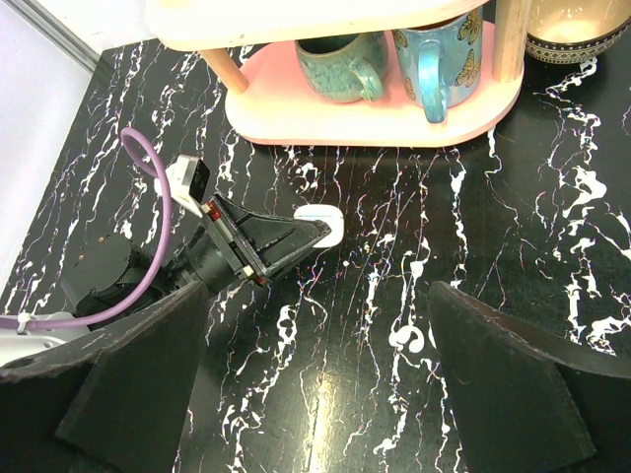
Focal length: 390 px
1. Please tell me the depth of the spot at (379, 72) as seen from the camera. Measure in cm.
Approximately 44.3 cm
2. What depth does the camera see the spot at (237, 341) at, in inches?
Approximately 18.1 in
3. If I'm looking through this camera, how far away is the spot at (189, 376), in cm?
Approximately 12.9 cm
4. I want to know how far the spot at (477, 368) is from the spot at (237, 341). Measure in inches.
Approximately 15.5 in
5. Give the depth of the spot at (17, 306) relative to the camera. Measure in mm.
Approximately 620 mm
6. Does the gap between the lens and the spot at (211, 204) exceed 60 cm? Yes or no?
No
